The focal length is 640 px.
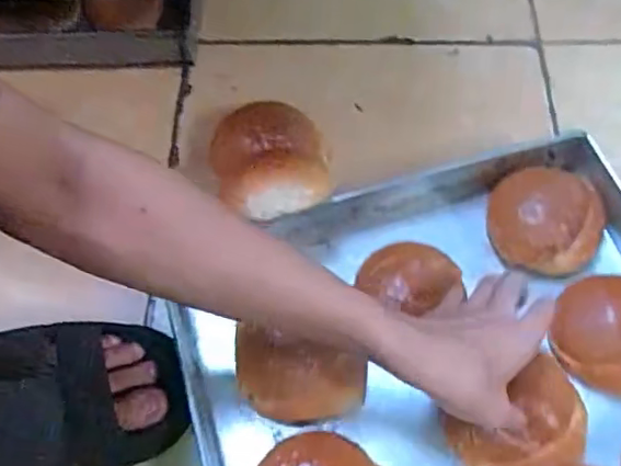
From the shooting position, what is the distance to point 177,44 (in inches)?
27.85

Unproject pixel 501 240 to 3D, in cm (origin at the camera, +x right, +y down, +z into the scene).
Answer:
(17.4, 0.7, 57.0)

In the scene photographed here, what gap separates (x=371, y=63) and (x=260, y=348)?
0.35 m

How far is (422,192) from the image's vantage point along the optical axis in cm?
59.0

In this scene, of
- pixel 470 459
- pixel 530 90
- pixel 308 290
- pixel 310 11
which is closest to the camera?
pixel 308 290

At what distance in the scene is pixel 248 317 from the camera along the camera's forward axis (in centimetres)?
40.0

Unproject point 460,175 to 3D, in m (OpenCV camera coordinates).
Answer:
(0.139, -0.053, 0.584)

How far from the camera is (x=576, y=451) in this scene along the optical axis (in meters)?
0.48

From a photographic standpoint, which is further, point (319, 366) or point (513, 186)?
point (513, 186)

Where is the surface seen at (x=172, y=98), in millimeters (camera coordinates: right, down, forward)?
(-151, -149, 728)

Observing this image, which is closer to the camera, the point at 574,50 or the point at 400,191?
the point at 400,191

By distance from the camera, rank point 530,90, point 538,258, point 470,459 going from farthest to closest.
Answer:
point 530,90
point 538,258
point 470,459

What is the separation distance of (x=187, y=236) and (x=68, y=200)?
6.4 cm

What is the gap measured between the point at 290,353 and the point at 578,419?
0.24 m

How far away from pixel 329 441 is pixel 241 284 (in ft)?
0.61

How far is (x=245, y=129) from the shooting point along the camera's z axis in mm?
622

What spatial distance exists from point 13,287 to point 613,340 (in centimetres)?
51.9

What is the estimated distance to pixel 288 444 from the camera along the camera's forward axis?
0.50 m

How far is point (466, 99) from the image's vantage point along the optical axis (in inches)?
26.47

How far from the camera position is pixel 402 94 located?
2.252 ft

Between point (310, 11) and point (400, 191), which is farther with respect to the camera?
point (310, 11)

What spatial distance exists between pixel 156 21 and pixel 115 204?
0.39 m

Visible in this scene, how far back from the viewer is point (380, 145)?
688 millimetres
